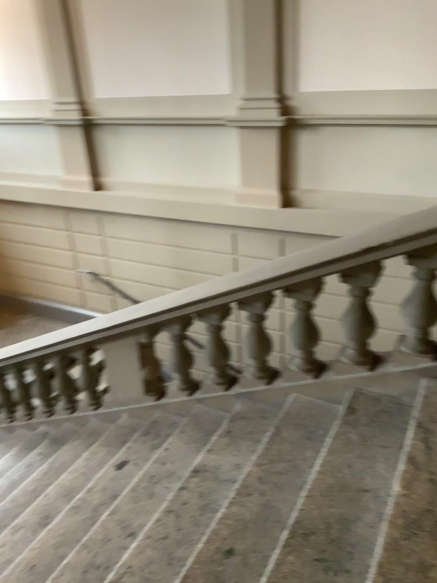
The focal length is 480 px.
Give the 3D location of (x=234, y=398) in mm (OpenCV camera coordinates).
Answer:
(108, 722, 3084)

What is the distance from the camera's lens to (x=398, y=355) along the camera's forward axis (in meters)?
2.53

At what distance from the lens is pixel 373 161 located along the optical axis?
4672 millimetres

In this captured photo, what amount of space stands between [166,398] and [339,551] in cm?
193

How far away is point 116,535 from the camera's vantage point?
2.37m

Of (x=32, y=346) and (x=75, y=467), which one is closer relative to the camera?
(x=75, y=467)

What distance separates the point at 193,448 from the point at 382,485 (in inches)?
48.1

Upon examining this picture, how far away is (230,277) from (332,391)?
0.88 meters

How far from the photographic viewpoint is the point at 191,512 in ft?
7.45

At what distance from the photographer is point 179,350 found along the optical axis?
324 cm

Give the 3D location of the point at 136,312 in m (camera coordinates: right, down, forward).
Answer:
(-0.55, 0.18, 3.27)

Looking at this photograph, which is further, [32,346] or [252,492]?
[32,346]

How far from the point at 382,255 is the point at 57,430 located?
311 cm

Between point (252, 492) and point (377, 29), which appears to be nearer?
point (252, 492)

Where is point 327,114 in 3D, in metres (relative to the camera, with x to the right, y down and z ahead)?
(1.07, -1.66, 4.71)

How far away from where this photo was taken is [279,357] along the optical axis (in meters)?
2.82

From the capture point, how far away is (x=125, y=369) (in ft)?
11.8

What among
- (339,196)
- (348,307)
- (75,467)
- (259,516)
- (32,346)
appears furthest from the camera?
(339,196)

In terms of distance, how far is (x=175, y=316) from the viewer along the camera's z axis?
3020 millimetres

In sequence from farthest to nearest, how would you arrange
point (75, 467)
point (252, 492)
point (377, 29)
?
point (377, 29), point (75, 467), point (252, 492)

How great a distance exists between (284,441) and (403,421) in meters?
0.58

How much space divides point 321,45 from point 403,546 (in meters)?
4.30

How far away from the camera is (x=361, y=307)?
2.43 metres
